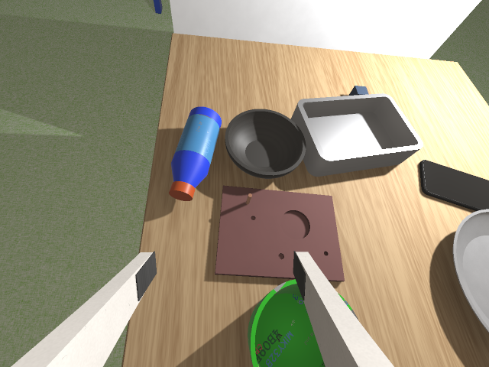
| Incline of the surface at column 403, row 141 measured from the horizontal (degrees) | 90 |
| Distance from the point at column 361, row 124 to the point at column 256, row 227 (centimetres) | 28 |
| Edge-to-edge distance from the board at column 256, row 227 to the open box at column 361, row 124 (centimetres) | 3 |
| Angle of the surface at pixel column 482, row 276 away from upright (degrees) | 90 |
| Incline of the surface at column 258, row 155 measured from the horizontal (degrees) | 0 |
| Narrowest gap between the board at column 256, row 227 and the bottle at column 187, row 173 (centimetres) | 3 |
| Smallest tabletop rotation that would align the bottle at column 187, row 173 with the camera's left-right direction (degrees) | 81 |
